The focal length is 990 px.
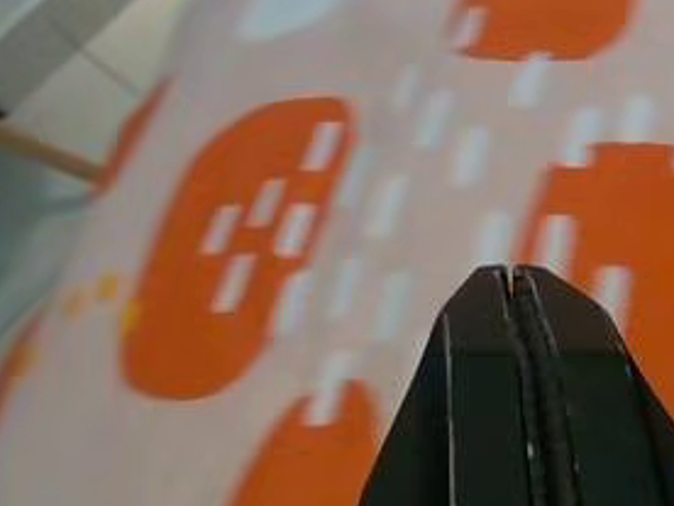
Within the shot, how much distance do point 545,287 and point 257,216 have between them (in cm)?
15.4

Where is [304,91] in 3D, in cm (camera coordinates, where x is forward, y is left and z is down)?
(26.7, 0.9, -4.4)

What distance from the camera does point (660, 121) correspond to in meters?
0.197

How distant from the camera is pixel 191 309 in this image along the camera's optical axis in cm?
24.1

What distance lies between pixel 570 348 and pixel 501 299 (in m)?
0.017

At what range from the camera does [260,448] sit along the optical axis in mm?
203

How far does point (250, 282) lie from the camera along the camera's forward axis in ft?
0.771

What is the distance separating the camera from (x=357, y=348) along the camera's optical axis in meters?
0.203

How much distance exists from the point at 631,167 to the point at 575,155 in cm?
1.3

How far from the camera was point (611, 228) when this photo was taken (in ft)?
0.618

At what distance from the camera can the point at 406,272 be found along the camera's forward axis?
0.677 feet

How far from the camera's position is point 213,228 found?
256mm

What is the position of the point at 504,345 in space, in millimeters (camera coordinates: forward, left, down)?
(90, -15, 8)

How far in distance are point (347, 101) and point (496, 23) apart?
43 mm

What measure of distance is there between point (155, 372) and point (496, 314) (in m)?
0.152

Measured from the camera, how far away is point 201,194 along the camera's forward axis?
267 mm

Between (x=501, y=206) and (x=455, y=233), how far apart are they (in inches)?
0.44

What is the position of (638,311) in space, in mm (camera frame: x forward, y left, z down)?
(176, -55, 11)
